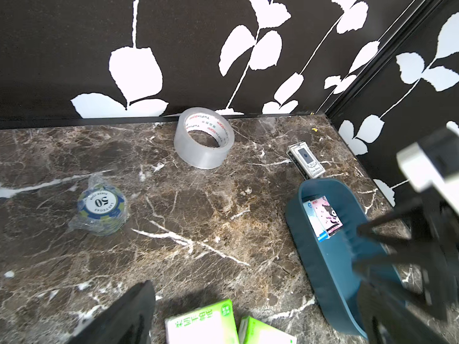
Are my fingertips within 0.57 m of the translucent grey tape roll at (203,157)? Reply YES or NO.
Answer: YES
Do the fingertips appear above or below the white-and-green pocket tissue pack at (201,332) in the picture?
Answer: above
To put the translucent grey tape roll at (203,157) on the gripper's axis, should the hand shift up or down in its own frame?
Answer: down
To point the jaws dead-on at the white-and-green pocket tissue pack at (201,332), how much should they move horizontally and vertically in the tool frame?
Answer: 0.064 m left / 0.154 m down
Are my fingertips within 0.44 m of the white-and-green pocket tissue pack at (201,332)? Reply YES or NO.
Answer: YES
